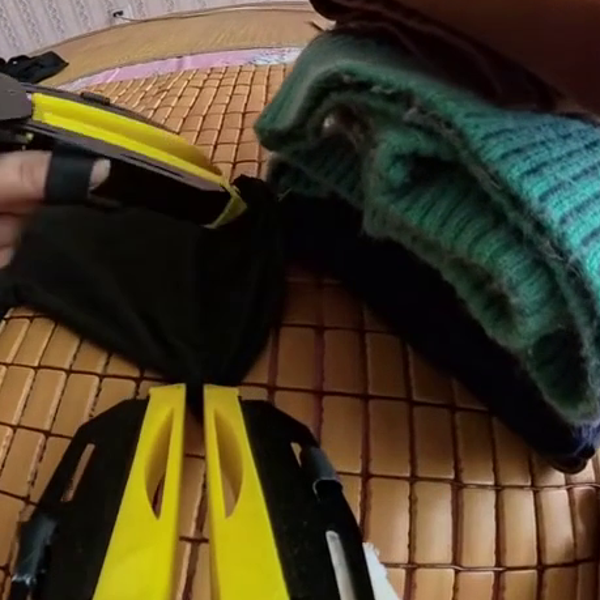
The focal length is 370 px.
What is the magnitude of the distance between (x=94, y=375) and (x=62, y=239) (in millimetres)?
175

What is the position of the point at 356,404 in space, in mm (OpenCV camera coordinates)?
(39, 67, 240)

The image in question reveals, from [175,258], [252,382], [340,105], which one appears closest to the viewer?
[340,105]

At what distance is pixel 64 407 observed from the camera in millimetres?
219

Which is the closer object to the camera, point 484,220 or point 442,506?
point 484,220

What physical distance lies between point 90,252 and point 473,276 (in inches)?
12.35

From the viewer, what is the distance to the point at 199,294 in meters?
0.283

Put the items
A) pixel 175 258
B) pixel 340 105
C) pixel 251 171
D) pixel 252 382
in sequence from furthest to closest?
pixel 251 171 → pixel 175 258 → pixel 252 382 → pixel 340 105

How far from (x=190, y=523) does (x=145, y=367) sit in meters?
0.119

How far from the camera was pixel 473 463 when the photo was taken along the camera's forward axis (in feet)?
0.722

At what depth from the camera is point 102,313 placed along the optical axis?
270 millimetres

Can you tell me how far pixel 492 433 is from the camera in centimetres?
23.5

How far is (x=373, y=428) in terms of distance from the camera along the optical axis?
0.757ft

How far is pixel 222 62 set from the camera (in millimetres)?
747

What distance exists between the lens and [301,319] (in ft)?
0.926

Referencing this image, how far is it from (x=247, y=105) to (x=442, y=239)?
1.620ft

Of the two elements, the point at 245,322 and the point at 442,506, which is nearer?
the point at 442,506

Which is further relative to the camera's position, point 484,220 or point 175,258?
point 175,258

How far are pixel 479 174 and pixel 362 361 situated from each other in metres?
0.154

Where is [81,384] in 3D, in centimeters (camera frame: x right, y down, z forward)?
(-15.9, 5.8, 23.2)

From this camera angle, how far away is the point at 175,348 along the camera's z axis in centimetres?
24.9

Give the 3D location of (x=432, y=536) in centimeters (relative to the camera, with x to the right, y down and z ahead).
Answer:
(8.8, 13.2, 18.8)

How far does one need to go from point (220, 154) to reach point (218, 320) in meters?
0.260
